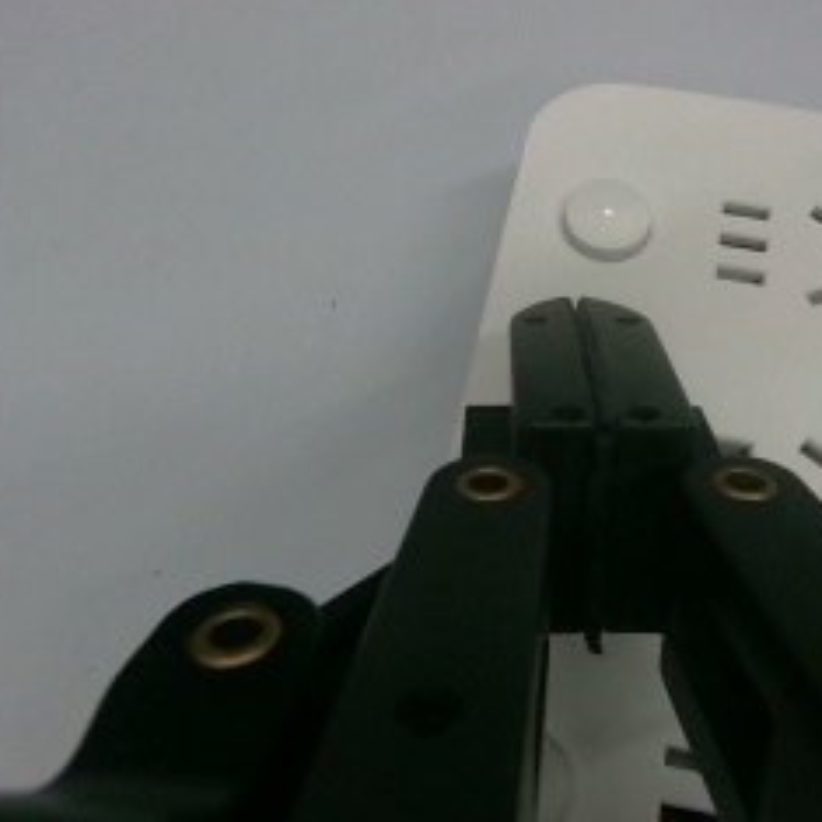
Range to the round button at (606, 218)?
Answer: 12.6 centimetres
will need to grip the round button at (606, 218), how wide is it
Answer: 1.5 centimetres
